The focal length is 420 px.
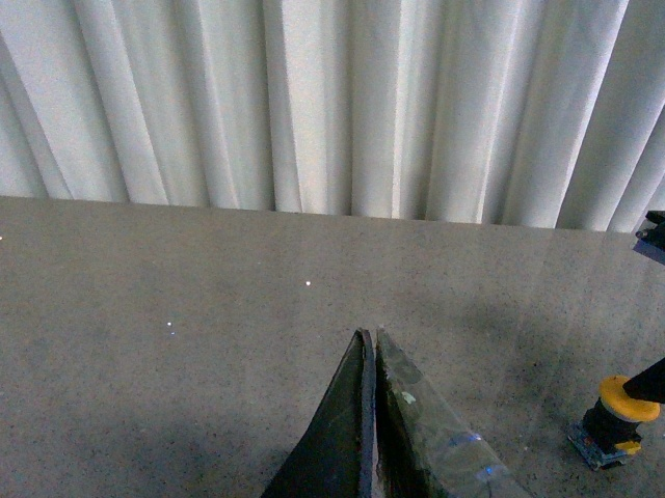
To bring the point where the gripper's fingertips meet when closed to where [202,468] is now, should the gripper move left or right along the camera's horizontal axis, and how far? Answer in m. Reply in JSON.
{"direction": "left", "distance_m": 0.111}

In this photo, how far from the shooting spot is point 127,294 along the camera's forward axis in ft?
1.743

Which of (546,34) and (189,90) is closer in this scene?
(546,34)

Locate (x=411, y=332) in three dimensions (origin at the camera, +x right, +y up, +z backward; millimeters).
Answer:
(89, -86, -462)

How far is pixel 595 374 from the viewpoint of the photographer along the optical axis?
1.328 ft

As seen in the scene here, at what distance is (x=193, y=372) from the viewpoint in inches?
16.19

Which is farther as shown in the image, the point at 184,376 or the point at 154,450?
the point at 184,376

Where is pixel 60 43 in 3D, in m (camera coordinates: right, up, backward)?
(-0.415, 0.325, -0.628)

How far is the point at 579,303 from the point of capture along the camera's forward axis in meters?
0.507

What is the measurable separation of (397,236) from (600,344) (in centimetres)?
31.6

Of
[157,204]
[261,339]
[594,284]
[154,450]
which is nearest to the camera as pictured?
[154,450]

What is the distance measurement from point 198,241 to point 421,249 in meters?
0.347

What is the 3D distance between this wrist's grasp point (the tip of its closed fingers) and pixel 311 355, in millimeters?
341

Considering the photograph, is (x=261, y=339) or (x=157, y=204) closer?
(x=261, y=339)

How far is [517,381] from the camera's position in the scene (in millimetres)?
398

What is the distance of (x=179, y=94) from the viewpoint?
2.163ft

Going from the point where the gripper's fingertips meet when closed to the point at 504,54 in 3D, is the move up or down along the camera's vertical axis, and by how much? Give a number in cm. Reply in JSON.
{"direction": "up", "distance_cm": 28.9}

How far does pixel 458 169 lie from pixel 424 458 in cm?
63.6

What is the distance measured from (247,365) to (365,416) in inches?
14.61

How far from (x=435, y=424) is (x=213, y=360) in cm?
39.3

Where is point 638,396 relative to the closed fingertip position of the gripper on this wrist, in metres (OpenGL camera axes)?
(0.208, -0.079, -0.189)

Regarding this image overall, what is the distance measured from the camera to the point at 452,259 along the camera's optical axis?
1.961 feet

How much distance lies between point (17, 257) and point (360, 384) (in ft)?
2.351

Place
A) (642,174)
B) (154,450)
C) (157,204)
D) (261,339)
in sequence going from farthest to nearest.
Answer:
(157,204) → (642,174) → (261,339) → (154,450)

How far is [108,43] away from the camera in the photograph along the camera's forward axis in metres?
0.603

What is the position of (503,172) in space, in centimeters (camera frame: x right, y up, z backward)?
(27.9, 13.4, -67.4)

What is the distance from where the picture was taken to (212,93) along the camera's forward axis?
2.057 feet
